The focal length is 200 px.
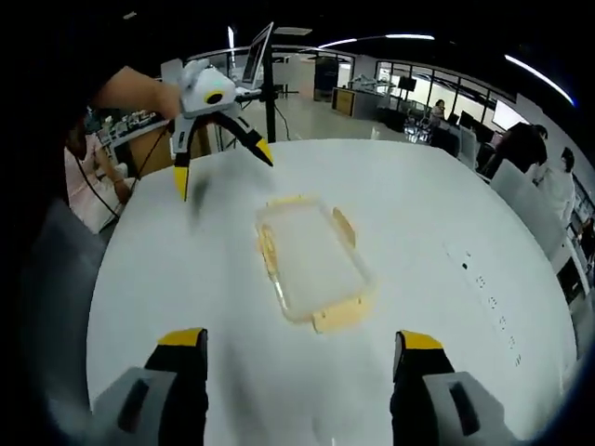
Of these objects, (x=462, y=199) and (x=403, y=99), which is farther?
(x=403, y=99)

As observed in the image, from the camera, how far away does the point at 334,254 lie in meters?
0.242

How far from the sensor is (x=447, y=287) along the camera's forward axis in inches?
8.12

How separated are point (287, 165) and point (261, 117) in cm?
371.1

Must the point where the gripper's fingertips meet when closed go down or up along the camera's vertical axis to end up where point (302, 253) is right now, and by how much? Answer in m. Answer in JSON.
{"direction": "up", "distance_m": 0.038}

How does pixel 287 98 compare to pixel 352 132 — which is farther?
pixel 287 98

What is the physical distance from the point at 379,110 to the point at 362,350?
214.37 inches

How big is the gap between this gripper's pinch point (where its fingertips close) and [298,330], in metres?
0.061

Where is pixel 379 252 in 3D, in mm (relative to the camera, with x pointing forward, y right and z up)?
(247, 108, -18)

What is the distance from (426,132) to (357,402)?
515.5 cm

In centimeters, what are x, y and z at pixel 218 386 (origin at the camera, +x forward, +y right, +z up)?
(13.1, -7.4, -13.6)

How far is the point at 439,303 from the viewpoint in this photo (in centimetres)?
19.2

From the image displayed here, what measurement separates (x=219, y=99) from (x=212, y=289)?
0.825 ft

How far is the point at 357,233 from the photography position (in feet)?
0.879

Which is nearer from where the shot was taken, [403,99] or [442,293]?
[442,293]

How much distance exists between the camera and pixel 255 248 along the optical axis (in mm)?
246

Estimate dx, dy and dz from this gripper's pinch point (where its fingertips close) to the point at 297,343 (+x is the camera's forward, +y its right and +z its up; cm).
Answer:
(4.0, -1.3, -4.4)

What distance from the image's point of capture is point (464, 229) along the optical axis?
0.292m

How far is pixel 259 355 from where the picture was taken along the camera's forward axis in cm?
15.7

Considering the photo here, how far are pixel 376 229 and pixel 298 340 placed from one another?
0.194 metres

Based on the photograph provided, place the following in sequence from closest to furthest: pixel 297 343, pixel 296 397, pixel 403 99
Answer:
pixel 296 397, pixel 297 343, pixel 403 99

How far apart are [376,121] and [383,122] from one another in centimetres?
17.8

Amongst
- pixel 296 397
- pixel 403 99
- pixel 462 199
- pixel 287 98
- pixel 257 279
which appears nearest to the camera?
pixel 296 397

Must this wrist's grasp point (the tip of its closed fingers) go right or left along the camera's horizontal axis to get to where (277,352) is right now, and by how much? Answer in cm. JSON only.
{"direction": "left", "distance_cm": 3.2}

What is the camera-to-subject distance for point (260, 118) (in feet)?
10.549

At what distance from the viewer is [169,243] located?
0.244m

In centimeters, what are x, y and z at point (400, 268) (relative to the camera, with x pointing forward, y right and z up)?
(23.0, 13.1, -3.8)
